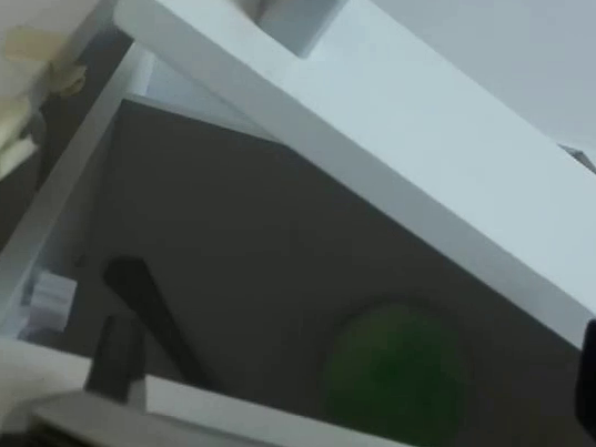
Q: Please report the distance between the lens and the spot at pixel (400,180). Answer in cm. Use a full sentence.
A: Looking through the camera, the spot at pixel (400,180) is about 18.2cm away.
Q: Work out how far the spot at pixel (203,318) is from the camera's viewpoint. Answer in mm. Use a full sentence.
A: Along the camera's viewing axis, the spot at pixel (203,318) is 378mm out.
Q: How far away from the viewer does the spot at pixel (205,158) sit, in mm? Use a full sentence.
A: From the lens, the spot at pixel (205,158) is about 340mm away.
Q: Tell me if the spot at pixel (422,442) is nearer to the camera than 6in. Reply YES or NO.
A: NO
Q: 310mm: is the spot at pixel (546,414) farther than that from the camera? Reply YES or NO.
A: YES
